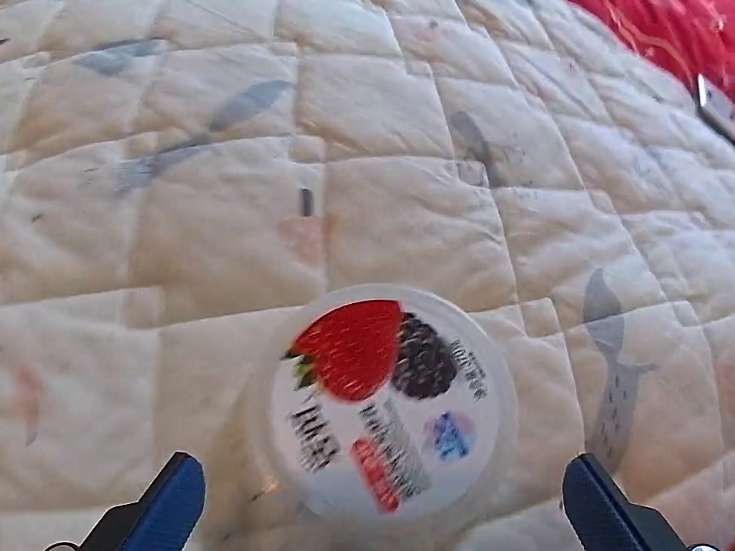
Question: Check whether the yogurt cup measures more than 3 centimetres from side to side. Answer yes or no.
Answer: Yes

